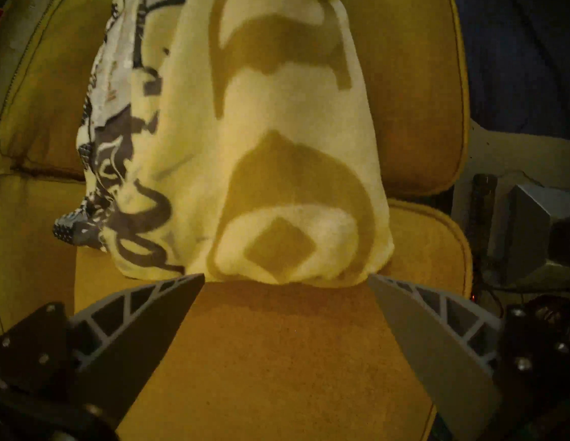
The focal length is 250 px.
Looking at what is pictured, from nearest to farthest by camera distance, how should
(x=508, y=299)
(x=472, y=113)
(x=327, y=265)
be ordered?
(x=327, y=265), (x=508, y=299), (x=472, y=113)

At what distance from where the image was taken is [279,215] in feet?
0.483

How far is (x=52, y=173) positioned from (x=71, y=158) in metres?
0.067

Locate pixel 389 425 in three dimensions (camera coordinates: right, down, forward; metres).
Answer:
(0.078, 0.155, 0.161)

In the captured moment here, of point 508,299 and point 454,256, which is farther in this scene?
point 508,299

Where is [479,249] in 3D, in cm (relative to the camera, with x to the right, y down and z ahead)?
(47.5, 7.5, 55.1)

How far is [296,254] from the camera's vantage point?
150 mm

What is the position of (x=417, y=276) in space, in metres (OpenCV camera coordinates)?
(0.096, 0.041, 0.172)

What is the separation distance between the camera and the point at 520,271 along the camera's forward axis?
45.7cm

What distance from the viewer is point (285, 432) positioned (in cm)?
18.1

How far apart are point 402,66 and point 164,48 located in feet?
0.728

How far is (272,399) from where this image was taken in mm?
190

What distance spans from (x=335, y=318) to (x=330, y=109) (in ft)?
0.483

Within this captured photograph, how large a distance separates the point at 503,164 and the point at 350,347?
26.37 inches

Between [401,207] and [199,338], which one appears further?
[199,338]

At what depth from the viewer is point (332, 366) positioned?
0.177 m

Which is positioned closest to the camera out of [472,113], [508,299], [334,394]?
[334,394]

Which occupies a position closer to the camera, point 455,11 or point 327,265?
point 327,265

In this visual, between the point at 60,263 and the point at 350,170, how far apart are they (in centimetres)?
67.9

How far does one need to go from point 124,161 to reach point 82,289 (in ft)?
1.042

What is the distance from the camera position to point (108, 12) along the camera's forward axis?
48.9 cm

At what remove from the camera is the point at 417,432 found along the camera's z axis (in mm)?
164

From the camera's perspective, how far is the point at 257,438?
0.624ft
